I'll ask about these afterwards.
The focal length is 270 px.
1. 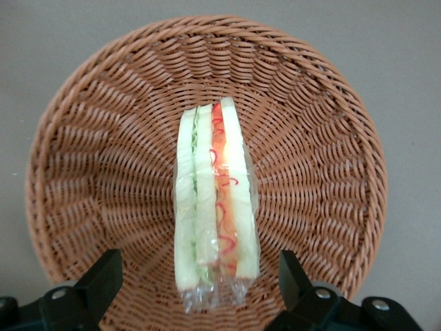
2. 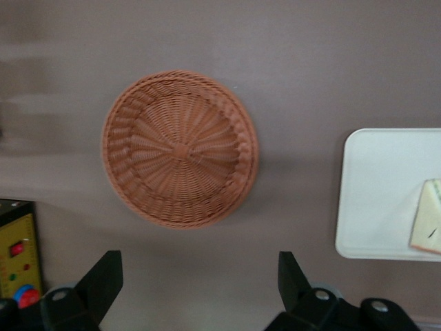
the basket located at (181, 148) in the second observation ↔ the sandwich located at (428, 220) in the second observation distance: 20 in
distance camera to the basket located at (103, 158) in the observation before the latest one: 10 in
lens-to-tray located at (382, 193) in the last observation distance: 21 in
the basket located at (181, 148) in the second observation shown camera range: 21 in
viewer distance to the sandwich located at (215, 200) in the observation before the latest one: 6 in
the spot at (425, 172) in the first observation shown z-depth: 11 in
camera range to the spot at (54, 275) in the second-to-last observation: 9 in
